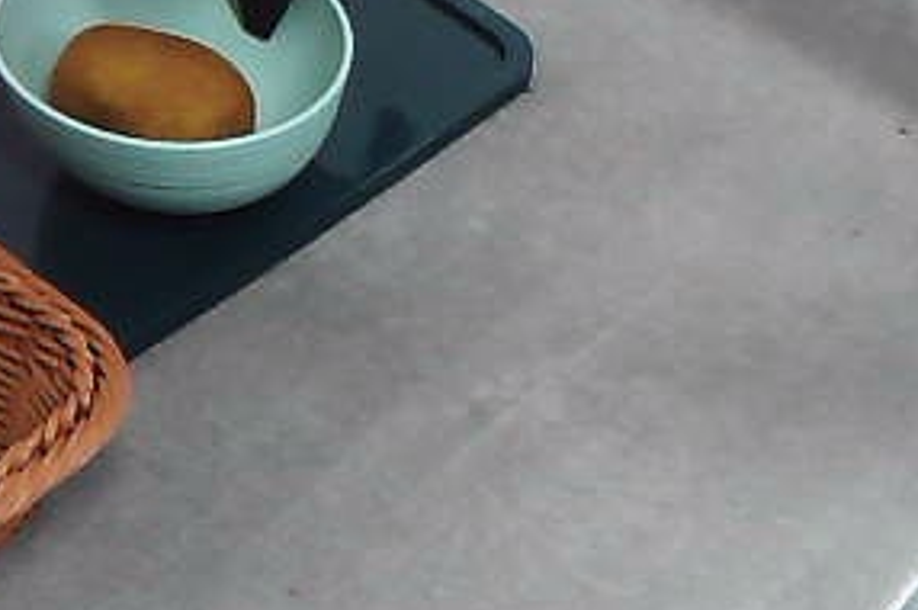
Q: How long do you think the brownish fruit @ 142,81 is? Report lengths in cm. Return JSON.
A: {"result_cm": 6.7}
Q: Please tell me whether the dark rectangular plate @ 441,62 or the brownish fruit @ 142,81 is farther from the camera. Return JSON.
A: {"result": "dark rectangular plate"}
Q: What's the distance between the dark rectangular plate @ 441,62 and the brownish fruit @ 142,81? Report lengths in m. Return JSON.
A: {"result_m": 0.142}
